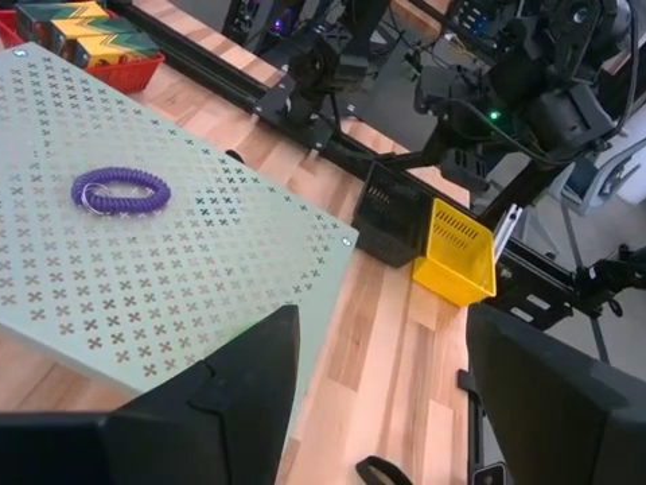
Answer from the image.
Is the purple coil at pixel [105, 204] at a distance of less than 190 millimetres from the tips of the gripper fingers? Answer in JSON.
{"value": false}
